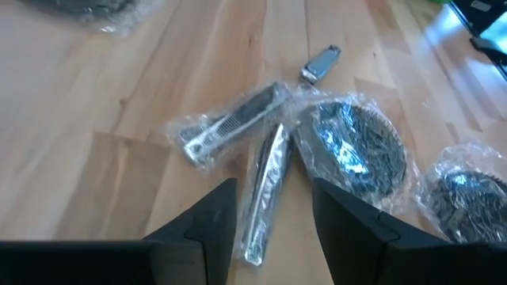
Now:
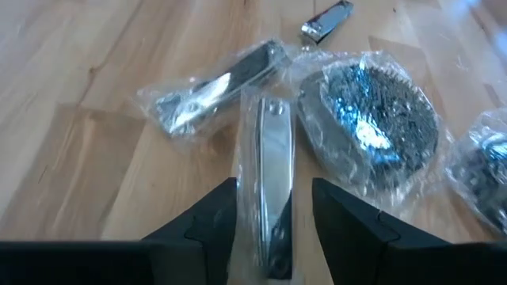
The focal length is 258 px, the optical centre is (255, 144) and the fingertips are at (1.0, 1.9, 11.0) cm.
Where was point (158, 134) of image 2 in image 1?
[183, 161]
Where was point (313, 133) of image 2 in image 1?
[306, 155]
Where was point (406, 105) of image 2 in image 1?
[382, 140]
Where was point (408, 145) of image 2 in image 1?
[381, 173]
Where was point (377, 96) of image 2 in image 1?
[359, 131]
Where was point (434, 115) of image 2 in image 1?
[404, 150]
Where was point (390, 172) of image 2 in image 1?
[366, 193]
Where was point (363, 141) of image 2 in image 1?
[346, 165]
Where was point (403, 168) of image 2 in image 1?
[377, 191]
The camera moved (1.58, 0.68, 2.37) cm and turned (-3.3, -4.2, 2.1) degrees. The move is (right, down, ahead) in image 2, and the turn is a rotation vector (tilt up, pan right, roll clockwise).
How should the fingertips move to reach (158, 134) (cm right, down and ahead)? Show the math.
Match in image 1: (183, 161)
Lens distortion: small
With the camera's turn undone = (183, 161) rotated by (3.3, 4.2, -2.1) degrees = (204, 148)
Disparity in x = 204 − 158 = 46 px
Pixels from centre = 204 − 255 = -51 px
Depth = (focal length × move right − pixels from centre × move ahead) ÷ disparity = (258 × 1.58 − (-51) × 2.37) ÷ 46 = (407.64 − (-120.87)) ÷ 46 = 528.51 ÷ 46 = 11.5 cm
Right of the camera = (x − centre x) × depth ÷ focal length = (158 − 255) × 11.5 ÷ 258 = -4.3 cm
Down from the camera = (y − centre y) × depth ÷ focal length = (134 − 144) × 11.5 ÷ 258 = -0.4 cm
From the fingertips = (right, down, depth) − fingertips = (-4.3, -0.4, 11.5) − (1.0, 1.9, 11.0) = (-5.3, -2.3, 0.5) cm
If I closed now, would that point be between the fingertips? no
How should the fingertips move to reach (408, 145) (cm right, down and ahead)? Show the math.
Match in image 1: (381, 173)
Lens distortion: small
With the camera's turn undone = (381, 173) rotated by (3.3, 4.2, -2.1) degrees = (405, 154)
Disparity in y = 154 − 145 = 9 px, too small to triangulate
Depth ≈ 13.2 cm
Right of the camera = (x − centre x) × depth ÷ focal length = (408 − 255) × 13.2 ÷ 258 = 7.8 cm
Down from the camera = (y − centre y) × depth ÷ focal length = (145 − 144) × 13.2 ÷ 258 = 0.1 cm
From the fingertips = (right, down, depth) − fingertips = (7.8, 0.1, 13.2) − (1.0, 1.9, 11.0) = (6.8, -1.8, 2.2) cm
If I closed now, would that point be between the fingertips? no
